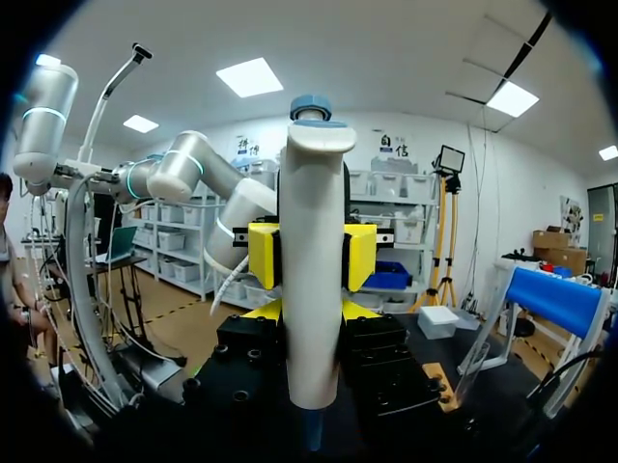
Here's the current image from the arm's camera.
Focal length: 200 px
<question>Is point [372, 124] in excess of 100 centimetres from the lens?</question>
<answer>Yes</answer>
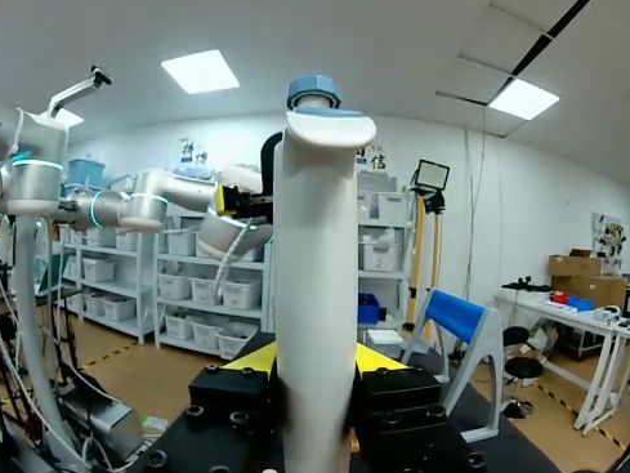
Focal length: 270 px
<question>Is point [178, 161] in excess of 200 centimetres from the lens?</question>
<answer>Yes</answer>
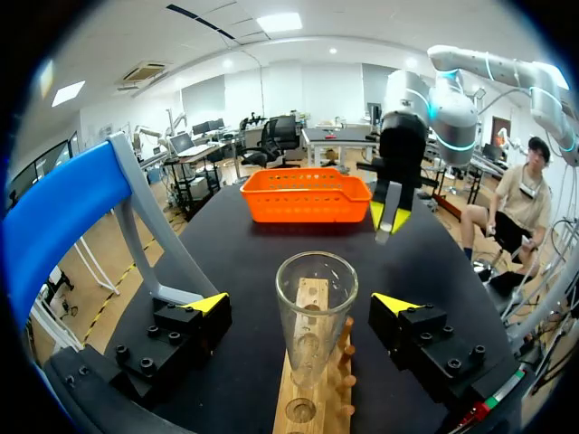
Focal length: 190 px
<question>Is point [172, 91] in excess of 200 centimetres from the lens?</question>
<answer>Yes</answer>
